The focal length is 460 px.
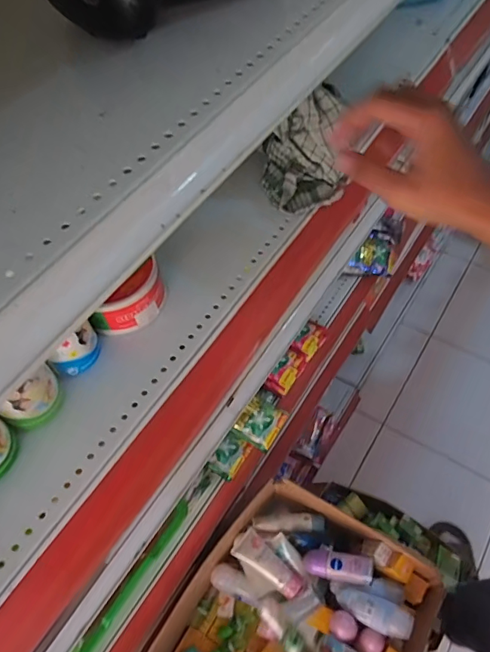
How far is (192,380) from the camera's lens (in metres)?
0.383

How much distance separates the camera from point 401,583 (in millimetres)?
650

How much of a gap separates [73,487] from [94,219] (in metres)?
0.189

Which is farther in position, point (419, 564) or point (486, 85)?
point (486, 85)

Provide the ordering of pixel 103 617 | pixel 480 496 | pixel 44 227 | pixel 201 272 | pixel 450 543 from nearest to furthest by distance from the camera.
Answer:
pixel 44 227
pixel 201 272
pixel 103 617
pixel 450 543
pixel 480 496

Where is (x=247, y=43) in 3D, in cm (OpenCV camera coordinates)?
(0.2, -18.7, 33.5)

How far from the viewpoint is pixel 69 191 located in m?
0.262

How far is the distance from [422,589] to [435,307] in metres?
1.090

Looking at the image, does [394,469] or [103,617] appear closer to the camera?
[103,617]

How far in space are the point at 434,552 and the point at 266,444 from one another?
619mm

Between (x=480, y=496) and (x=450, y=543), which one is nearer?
(x=450, y=543)

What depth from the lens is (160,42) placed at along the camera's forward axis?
34.2 cm

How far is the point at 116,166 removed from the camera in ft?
0.890

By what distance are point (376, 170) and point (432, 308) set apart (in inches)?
52.87

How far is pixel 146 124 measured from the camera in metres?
0.292

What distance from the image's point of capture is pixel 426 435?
1.399m

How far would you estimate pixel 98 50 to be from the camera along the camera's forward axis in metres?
0.351

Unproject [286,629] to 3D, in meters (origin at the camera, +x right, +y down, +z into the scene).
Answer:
(0.037, 0.272, 0.375)

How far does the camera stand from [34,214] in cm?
25.3

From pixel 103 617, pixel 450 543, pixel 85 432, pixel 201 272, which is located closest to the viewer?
pixel 85 432

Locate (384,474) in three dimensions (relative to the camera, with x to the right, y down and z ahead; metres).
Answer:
(0.446, 0.481, 1.393)

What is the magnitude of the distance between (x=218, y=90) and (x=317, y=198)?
0.184 m

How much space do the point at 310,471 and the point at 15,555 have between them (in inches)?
39.86
